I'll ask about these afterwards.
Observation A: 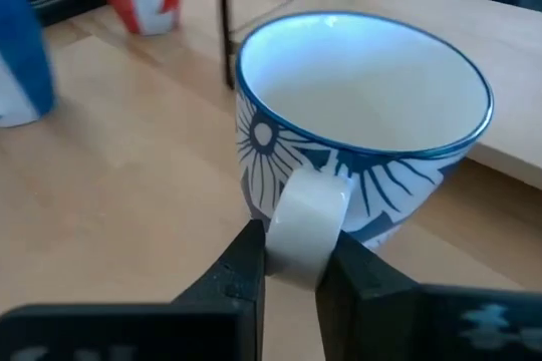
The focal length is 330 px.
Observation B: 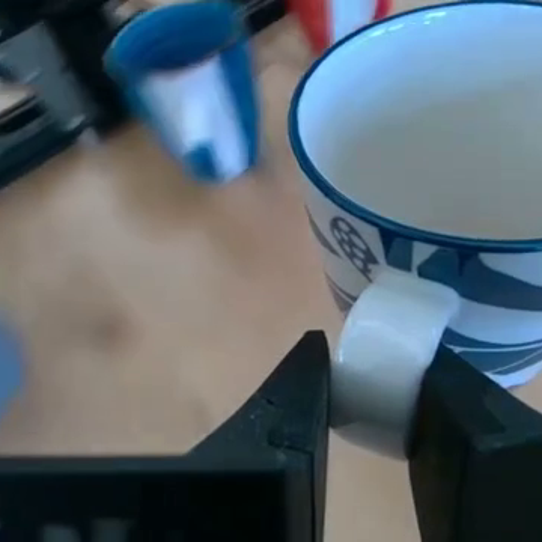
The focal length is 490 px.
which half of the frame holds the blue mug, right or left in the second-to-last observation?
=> right
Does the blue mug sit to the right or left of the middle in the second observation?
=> left
